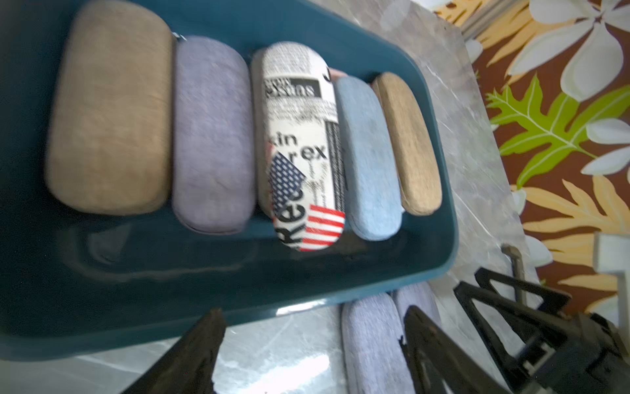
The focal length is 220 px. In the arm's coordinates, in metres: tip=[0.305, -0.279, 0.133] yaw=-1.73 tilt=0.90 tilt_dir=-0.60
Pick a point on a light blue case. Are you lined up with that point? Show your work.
Light blue case: at (372, 196)
Going straight down, the gripper lands at: (276, 306)
Offset right in the picture ≈ 0.083 m
Offset up in the picture ≈ 0.078 m
Picture right, in the arm's axes = (cos(yaw), sin(yaw)) = (cos(-1.73), sin(-1.73)) = (-0.159, -0.987)
Picture up, in the arm's axes = (-sin(yaw), cos(yaw)) = (0.987, -0.159)
Move = offset right × picture right + offset up × picture up = 0.083 × (-0.159, -0.987) + 0.078 × (0.987, -0.159) = (0.064, -0.094) m
Goal = tip + move = (0.305, -0.279) + (0.064, -0.094) = (0.369, -0.373) m
Length of the move = √(0.064² + (-0.094)²) = 0.114 m
Lined up (within 0.02 m)? 0.114 ≥ 0.02, so no
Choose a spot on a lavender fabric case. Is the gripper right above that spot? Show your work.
Lavender fabric case: at (213, 133)
Going straight down, the gripper lands at: (276, 306)
Offset right in the picture ≈ -0.049 m
Offset up in the picture ≈ 0.114 m
Picture right, in the arm's axes = (cos(yaw), sin(yaw)) = (cos(-1.73), sin(-1.73)) = (-0.159, -0.987)
Picture up, in the arm's axes = (-sin(yaw), cos(yaw)) = (0.987, -0.159)
Move = offset right × picture right + offset up × picture up = -0.049 × (-0.159, -0.987) + 0.114 × (0.987, -0.159) = (0.120, 0.030) m
Goal = tip + move = (0.305, -0.279) + (0.120, 0.030) = (0.425, -0.249) m
Length of the move = √(0.120² + 0.030²) = 0.124 m
Lined up (within 0.02 m)? 0.124 ≥ 0.02, so no
